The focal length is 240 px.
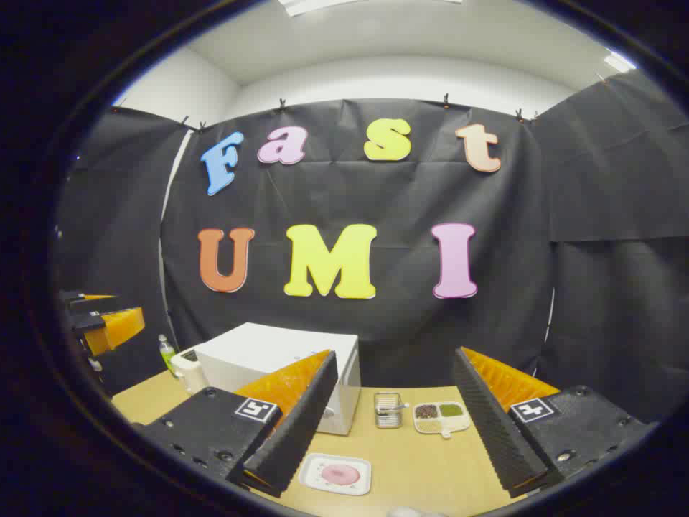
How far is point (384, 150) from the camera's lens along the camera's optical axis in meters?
0.893

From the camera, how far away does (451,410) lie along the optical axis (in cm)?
47.4

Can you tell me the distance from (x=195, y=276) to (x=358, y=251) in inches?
31.83

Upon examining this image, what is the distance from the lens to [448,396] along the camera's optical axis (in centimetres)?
57.7

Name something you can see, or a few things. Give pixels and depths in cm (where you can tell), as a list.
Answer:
- white square plate (337, 474)
- small bottle (166, 352)
- white divided tray (441, 416): 45.6 cm
- microwave (278, 359)
- white jug (189, 368)
- small metal basket (388, 409): 53.0 cm

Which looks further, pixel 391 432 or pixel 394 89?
pixel 394 89

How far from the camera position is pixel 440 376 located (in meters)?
0.768

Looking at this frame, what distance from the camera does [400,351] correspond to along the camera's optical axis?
2.681 feet

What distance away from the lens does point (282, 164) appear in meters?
0.919

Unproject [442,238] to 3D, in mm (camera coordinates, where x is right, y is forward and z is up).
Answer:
(365, 813, 87)

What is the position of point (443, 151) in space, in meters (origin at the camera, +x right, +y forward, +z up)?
(0.402, 0.832, 0.533)

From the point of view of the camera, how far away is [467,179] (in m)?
0.807

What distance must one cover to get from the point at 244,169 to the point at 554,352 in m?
1.608

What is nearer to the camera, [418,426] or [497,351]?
[418,426]

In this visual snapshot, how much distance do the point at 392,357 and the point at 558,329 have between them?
0.696 m

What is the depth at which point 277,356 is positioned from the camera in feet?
1.704

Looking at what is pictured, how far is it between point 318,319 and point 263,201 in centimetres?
59.1

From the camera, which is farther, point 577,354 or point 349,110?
point 349,110
